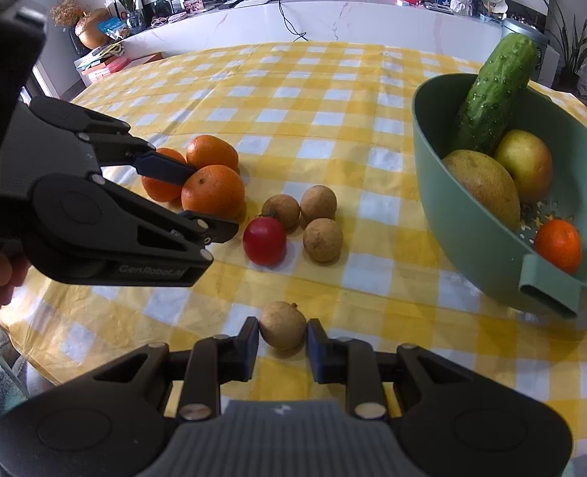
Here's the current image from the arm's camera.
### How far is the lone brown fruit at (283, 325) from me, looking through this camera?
~13.8 cm

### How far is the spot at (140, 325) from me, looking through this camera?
~17.9 cm

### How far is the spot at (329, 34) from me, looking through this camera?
~134.6 cm

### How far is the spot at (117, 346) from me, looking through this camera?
~17.1 cm

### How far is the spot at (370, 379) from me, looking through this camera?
~7.1 cm

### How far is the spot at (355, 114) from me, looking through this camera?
~28.9 cm

